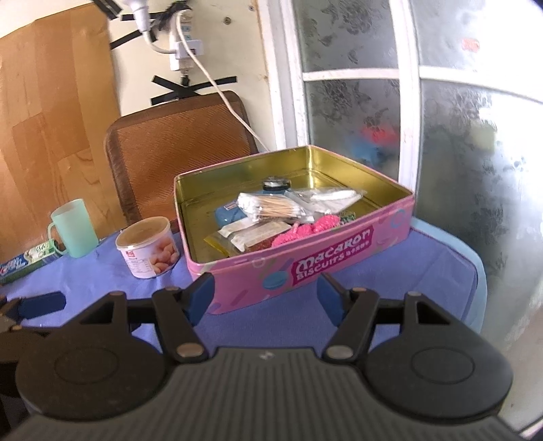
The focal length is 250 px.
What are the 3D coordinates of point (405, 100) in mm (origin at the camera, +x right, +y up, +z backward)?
(259, 216, -375)

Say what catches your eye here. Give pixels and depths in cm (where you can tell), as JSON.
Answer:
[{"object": "toothpaste box", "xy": [27, 263]}, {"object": "mint cup", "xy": [73, 227], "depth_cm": 39.2}, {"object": "pink biscuit tin", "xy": [305, 268], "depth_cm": 26.7}, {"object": "blue case", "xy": [226, 214], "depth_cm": 38.0}, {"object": "round snack tub", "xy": [149, 248], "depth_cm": 30.5}]

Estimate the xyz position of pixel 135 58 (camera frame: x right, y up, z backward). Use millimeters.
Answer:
(-291, 364, -437)

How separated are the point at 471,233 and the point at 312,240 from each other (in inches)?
14.31

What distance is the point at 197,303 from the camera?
104 millimetres

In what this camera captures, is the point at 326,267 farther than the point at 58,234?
No

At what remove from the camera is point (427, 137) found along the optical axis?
38.2 cm

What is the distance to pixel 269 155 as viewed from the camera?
1.741 feet

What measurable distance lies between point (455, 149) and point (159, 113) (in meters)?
0.609

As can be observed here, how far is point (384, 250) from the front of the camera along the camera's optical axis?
314 mm

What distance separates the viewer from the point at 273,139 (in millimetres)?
730

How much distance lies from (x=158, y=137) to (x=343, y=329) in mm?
558

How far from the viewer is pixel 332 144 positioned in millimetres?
642

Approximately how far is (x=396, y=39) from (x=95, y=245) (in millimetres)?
705

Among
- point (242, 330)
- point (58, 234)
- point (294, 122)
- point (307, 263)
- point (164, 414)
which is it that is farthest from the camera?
point (294, 122)

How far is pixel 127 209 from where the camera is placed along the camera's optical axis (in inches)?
20.32

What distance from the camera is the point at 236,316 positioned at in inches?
9.96

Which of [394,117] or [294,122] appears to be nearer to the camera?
[394,117]
